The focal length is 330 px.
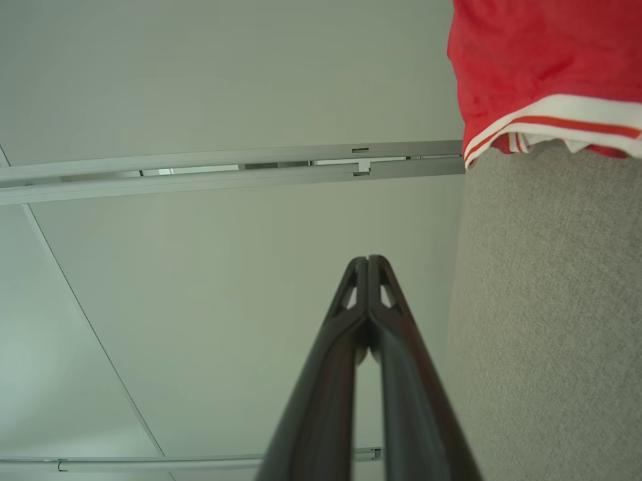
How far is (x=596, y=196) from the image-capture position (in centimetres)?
14.8

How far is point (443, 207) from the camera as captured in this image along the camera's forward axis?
0.596 m

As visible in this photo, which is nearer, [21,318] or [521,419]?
[521,419]

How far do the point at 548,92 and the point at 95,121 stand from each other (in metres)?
0.668

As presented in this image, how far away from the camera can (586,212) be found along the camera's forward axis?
0.156m

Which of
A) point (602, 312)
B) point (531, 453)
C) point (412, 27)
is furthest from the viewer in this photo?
point (412, 27)

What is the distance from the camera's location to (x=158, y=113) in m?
0.568

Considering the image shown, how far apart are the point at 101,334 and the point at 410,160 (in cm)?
76.7

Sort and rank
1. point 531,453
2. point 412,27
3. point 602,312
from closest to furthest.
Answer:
point 602,312 → point 531,453 → point 412,27

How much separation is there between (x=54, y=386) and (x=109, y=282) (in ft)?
1.313

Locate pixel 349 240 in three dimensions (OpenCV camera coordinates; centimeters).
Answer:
(5.7, 0.0, 63.6)

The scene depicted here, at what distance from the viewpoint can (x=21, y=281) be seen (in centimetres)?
73.8

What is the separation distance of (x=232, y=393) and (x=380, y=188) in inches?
24.76

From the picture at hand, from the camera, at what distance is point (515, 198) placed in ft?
0.736

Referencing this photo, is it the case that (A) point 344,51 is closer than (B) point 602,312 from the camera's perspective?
No

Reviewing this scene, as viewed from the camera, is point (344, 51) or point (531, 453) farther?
point (344, 51)

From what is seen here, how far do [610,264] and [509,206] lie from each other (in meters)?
0.100

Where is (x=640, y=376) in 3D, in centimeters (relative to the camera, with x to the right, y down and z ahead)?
(14.1, 6.1, 12.8)

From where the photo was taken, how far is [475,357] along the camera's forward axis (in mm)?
319

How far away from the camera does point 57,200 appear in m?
0.645

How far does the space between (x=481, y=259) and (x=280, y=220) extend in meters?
0.405

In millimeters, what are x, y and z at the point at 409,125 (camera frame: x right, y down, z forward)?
(150, -195, 544)

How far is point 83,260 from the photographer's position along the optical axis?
27.58 inches
